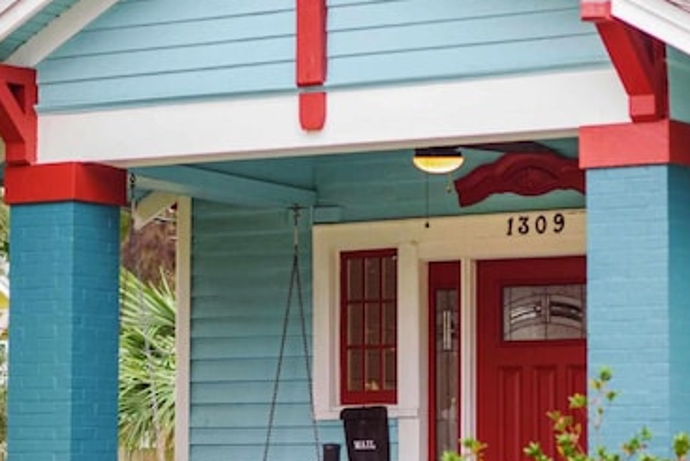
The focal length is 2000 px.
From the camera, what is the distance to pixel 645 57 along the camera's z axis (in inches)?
366

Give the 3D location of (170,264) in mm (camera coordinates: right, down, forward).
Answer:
(-2973, 575, 33916)

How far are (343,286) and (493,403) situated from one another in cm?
123

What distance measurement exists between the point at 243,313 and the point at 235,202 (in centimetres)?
78

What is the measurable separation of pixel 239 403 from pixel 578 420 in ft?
7.85

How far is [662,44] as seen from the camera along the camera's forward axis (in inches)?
370

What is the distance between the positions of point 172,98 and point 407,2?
1.48 meters

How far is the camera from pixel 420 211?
41.0 feet

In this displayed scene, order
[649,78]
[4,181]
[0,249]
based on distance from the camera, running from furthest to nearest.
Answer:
[0,249], [4,181], [649,78]

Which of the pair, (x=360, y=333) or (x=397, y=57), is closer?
(x=397, y=57)

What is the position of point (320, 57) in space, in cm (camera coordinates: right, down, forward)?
(-13, -88, 1020)

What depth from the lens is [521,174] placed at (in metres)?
12.0

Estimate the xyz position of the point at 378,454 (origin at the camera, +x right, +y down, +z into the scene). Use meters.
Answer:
(0.21, 1.38, 12.29)

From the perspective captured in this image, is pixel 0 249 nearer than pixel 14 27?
No

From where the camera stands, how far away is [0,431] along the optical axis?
14.5 meters

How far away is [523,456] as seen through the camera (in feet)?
40.0

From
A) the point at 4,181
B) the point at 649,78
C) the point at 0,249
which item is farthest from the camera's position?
the point at 0,249

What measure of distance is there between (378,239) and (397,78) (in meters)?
2.67

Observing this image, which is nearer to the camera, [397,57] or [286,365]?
[397,57]

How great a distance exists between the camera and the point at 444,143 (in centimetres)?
1003

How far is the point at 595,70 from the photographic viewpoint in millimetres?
9537

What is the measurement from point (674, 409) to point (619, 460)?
1.93ft

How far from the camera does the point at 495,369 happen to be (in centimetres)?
1238
